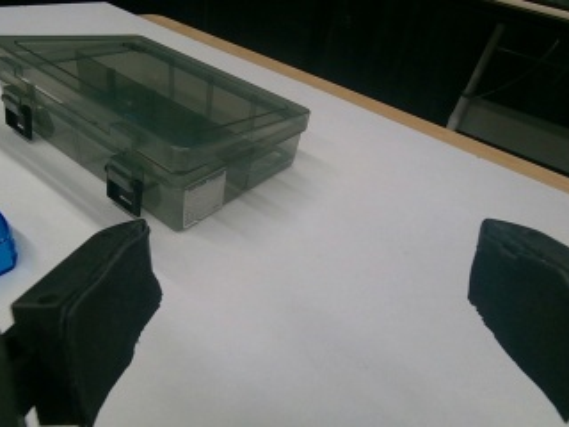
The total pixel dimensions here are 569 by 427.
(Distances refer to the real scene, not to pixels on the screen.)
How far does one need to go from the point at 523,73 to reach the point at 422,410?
1757mm

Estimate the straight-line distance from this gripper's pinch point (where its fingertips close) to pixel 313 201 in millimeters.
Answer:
170

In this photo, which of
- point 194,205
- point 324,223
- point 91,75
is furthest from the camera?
point 91,75

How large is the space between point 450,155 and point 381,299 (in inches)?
9.05

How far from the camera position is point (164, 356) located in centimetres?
16.6

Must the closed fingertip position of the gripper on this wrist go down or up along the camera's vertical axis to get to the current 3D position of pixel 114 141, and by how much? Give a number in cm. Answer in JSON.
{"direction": "up", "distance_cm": 5.0}

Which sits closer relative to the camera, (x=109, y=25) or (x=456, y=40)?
(x=109, y=25)

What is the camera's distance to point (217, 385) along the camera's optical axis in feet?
0.529

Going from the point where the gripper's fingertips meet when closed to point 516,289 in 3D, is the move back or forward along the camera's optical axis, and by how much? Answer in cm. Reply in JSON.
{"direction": "back", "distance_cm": 3.5}

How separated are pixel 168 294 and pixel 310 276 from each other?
0.079 meters

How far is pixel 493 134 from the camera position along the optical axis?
1590 mm

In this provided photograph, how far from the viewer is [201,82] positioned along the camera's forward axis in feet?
1.099

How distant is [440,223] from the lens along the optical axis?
0.289 metres

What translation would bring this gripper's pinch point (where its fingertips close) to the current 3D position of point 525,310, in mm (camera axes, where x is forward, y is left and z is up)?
(-37, -40, -10)

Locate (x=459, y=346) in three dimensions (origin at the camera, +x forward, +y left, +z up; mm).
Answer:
(202, -91, -69)

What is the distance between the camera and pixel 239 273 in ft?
0.699

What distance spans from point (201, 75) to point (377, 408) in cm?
28.6

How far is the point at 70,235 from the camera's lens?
0.690 ft

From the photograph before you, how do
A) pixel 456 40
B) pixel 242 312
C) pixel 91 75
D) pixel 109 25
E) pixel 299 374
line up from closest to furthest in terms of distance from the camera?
1. pixel 299 374
2. pixel 242 312
3. pixel 91 75
4. pixel 109 25
5. pixel 456 40

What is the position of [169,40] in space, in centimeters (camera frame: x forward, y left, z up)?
(52.0, 15.6, 23.6)

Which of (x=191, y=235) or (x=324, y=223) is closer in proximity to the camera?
(x=191, y=235)

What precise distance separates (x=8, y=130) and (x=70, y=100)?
0.279 ft

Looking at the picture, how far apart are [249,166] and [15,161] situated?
0.159 m

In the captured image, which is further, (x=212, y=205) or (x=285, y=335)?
(x=212, y=205)

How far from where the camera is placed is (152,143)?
202 mm

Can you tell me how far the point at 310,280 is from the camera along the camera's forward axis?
0.218 m

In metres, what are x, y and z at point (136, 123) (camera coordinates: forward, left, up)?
(0.207, 0.080, 0.049)
